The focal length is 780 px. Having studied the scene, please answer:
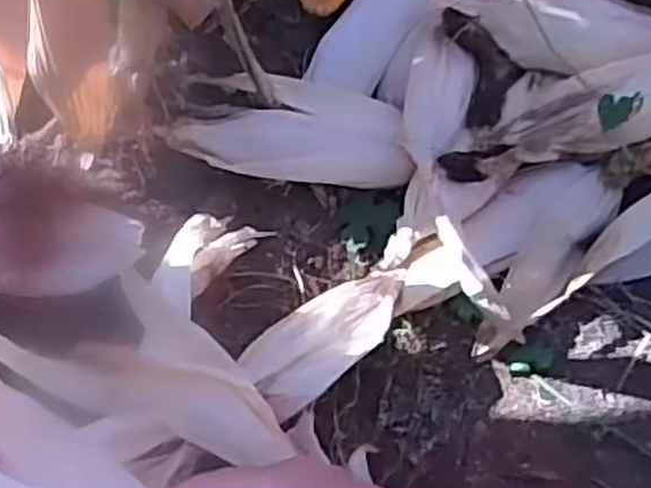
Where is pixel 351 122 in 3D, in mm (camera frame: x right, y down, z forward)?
(20, -110, 760)

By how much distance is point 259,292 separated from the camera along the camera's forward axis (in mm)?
714

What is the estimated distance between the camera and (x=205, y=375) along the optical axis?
58.9 cm

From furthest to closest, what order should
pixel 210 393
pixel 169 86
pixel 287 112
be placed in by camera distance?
pixel 287 112 → pixel 169 86 → pixel 210 393

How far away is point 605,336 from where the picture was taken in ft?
2.401

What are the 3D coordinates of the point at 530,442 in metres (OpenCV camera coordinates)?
(0.173, 0.173, 0.700)

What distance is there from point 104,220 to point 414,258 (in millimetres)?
277

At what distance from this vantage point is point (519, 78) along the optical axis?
783 millimetres

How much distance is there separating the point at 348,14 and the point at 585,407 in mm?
423

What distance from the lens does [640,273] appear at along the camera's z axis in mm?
735

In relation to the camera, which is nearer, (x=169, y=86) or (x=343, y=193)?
(x=169, y=86)

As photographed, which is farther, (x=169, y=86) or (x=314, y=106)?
(x=314, y=106)

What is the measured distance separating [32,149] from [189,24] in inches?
7.95

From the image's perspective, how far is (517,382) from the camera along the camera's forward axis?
73.3cm

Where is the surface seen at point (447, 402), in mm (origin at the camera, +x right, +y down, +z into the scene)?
(108, 145, 726)

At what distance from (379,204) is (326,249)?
6.5 centimetres

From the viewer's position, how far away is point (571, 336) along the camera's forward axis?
29.28 inches

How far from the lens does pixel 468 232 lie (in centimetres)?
72.5

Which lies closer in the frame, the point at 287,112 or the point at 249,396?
the point at 249,396

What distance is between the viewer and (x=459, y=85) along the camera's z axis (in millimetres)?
742

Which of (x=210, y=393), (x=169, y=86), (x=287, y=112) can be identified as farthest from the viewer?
(x=287, y=112)

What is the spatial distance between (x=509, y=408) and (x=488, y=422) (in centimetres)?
2.3

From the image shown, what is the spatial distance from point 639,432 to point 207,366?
366 mm
